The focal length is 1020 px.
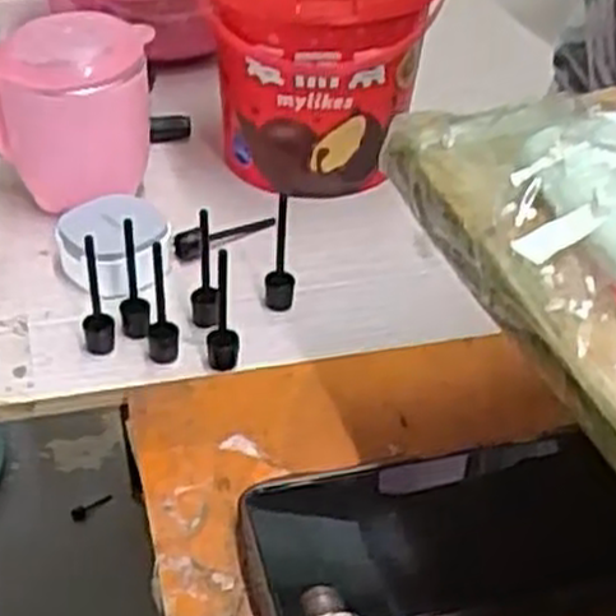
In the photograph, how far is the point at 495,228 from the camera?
32.3 cm

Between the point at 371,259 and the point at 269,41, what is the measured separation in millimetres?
125

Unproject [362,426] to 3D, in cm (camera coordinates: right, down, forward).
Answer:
(2.4, 5.3, 45.3)

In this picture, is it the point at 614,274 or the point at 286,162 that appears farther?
the point at 286,162

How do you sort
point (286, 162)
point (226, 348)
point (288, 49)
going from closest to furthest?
point (226, 348) < point (288, 49) < point (286, 162)

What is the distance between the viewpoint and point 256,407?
0.448 meters

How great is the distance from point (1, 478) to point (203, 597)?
1.062 metres

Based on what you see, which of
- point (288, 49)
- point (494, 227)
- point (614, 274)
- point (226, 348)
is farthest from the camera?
point (288, 49)

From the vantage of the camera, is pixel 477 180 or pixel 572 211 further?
pixel 477 180

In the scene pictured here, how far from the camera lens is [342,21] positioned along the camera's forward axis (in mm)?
516

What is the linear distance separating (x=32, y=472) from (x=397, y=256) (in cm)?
95.3

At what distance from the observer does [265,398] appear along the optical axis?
1.486ft

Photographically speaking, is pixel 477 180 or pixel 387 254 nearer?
pixel 477 180

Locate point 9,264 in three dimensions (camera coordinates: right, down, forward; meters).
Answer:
(-0.159, -0.023, 0.534)

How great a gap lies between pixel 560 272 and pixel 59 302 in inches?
11.28

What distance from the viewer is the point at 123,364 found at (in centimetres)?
47.5

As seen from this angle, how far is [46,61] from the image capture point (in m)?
0.517

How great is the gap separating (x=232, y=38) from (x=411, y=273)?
0.156 metres

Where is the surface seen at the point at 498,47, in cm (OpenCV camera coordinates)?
(15.3, -21.0, 84.8)

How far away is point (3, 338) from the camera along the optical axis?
48.5 centimetres

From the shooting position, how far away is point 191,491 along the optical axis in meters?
0.409

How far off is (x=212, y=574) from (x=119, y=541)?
3.024 feet

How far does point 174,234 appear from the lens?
533 millimetres
